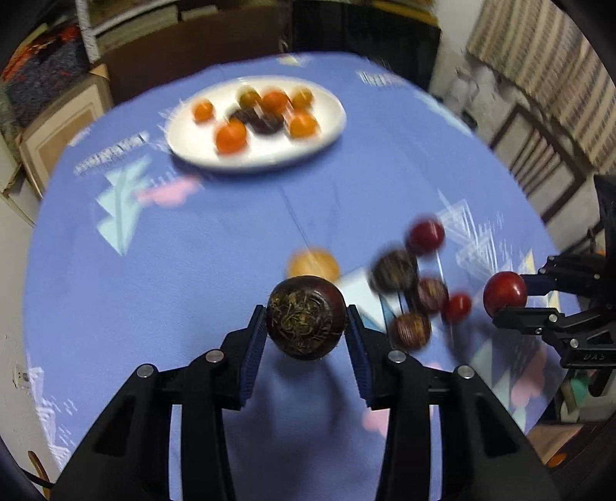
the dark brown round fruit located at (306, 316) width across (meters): 0.04
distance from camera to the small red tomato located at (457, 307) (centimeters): 18
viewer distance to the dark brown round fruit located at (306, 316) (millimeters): 104
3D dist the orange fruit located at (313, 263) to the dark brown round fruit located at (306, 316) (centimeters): 8
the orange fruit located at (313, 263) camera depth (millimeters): 185
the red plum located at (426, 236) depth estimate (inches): 8
